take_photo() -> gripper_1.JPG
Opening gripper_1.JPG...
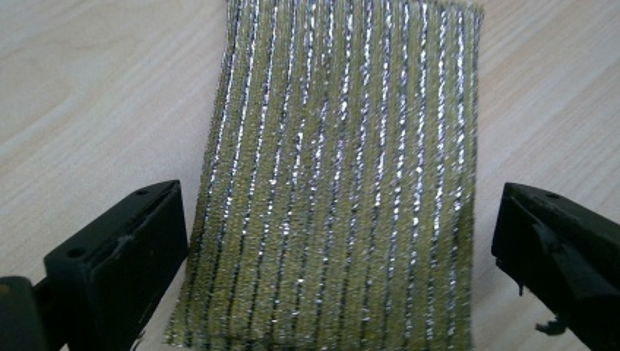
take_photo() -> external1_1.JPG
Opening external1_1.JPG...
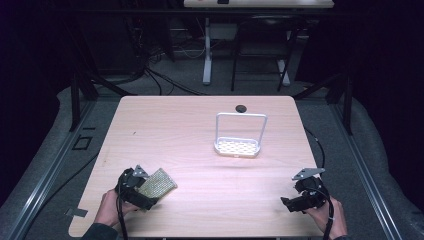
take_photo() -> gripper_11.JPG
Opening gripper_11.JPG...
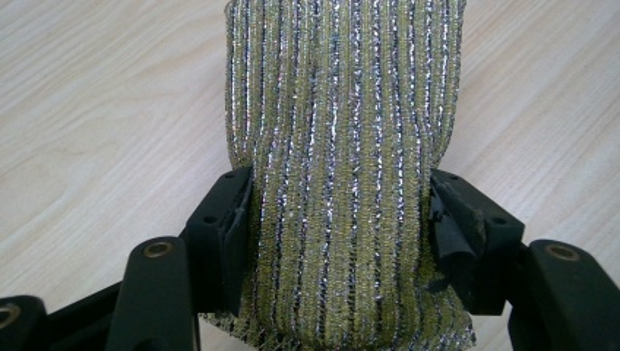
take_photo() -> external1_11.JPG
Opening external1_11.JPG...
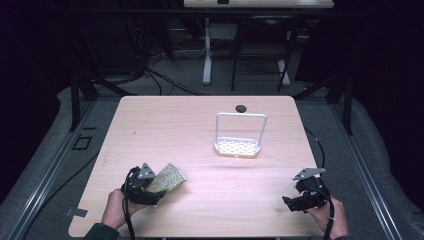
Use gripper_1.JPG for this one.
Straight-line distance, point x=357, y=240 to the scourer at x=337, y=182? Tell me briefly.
Just about 1.9 cm.
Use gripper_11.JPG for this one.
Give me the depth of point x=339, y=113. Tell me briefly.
Estimated at 9.0 cm.
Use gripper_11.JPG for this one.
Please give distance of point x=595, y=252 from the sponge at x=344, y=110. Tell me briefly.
roughly 13.6 cm
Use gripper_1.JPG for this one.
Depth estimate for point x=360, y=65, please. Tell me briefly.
10.7 cm or so.
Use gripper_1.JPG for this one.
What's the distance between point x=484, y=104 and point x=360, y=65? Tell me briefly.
Around 5.2 cm.
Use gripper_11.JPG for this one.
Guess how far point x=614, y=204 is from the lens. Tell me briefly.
I'd say 14.4 cm.
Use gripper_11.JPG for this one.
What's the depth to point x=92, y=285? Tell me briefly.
14.5 cm.
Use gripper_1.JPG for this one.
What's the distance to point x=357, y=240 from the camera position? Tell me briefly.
9.6 cm or so.
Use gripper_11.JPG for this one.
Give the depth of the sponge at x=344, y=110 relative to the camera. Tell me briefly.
Roughly 9.0 cm from the viewpoint.
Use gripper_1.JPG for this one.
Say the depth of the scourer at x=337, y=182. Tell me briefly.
10.0 cm, roughly.
